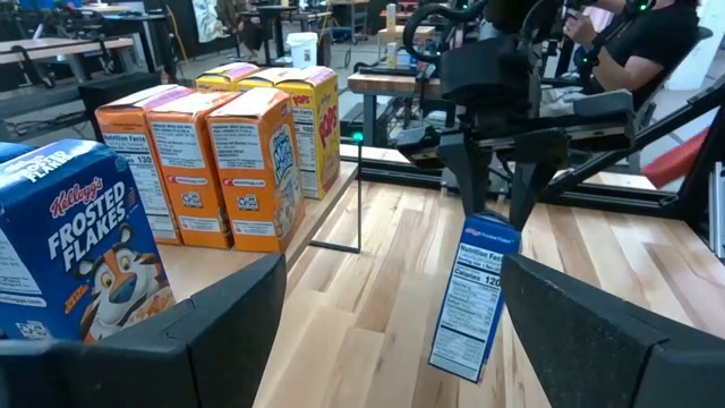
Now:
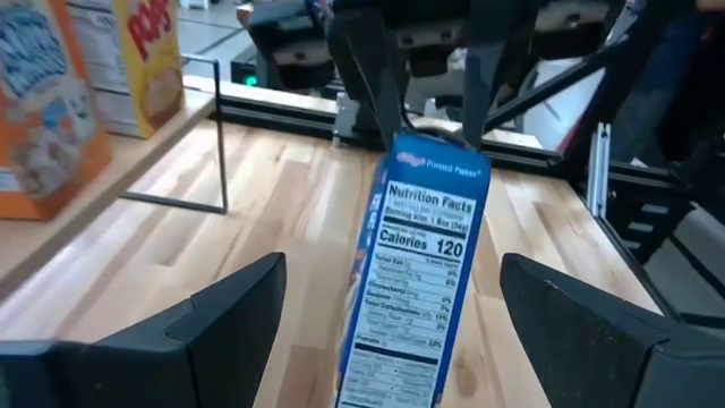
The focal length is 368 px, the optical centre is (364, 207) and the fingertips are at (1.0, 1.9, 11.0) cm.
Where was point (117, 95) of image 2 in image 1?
[308, 172]
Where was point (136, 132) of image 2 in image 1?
[316, 195]
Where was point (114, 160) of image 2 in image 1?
[306, 215]
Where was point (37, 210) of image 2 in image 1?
[279, 246]
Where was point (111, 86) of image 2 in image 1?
[306, 167]
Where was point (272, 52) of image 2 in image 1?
[410, 155]
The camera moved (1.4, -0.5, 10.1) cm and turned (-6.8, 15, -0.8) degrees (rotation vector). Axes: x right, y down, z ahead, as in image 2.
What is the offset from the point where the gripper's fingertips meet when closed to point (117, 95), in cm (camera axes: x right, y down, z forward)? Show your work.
In image 1: (308, 172)
Lens distortion: small
Without the rotation = (308, 172) rotated by (6.8, -15, 0.8) degrees = (201, 121)
Parallax in x = 201 − 117 = 84 px
Pixels from centre = 201 − 364 = -163 px
Depth = (focal length × move right − pixels from centre × move ahead) / parallax = (368 × 1.4 − (-163) × 10.1) / 84 = (515.2 − (-1646.3)) / 84 = 2161.5 / 84 = 25.7 cm
Right of the camera ≈ -17.5 cm
Down from the camera ≈ -7.9 cm
Offset = (right, down, depth) − fingertips = (-17.5, -7.9, 25.7) − (1.0, 1.9, 11.0) = (-18.5, -9.8, 14.7) cm
If I closed now, would that point be between the fingertips? no
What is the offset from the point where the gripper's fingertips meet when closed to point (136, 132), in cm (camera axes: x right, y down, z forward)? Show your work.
In image 1: (316, 195)
Lens distortion: small
Without the rotation = (316, 195) rotated by (6.8, -15, 0.8) degrees = (211, 147)
Parallax in x = 211 − 136 = 75 px
Pixels from centre = 211 − 364 = -153 px
Depth = (focal length × move right − pixels from centre × move ahead) / parallax = (368 × 1.4 − (-153) × 10.1) / 75 = (515.2 − (-1545.3)) / 75 = 2060.5 / 75 = 27.5 cm
Right of the camera ≈ -17.2 cm
Down from the camera ≈ -5.7 cm
Offset = (right, down, depth) − fingertips = (-17.2, -5.7, 27.5) − (1.0, 1.9, 11.0) = (-18.2, -7.6, 16.5) cm
If I closed now, would that point be between the fingertips? no
